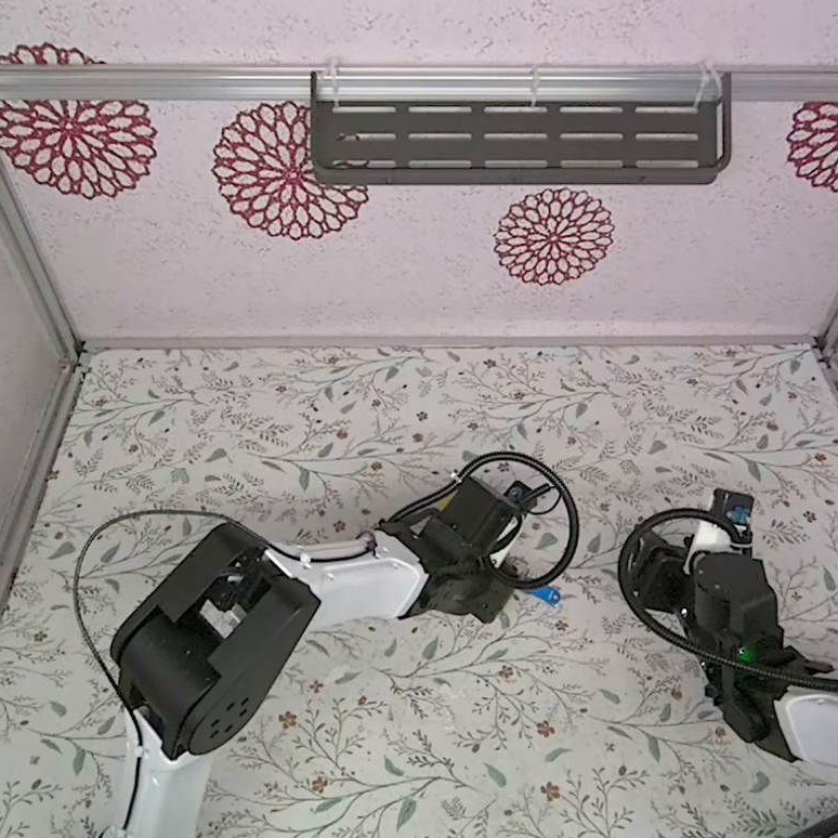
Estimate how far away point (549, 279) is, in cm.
120.7
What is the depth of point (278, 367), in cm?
121.0
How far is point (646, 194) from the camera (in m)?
1.093
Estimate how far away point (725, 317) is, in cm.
126.7
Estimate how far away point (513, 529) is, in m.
0.819
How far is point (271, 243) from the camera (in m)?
1.143
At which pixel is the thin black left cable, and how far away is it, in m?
(114, 531), 1.029 m
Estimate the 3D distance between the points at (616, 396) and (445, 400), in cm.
25.1
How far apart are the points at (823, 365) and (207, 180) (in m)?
0.951
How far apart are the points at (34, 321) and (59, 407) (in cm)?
13.3
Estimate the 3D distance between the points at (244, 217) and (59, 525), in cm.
47.8
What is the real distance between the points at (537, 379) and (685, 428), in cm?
22.2
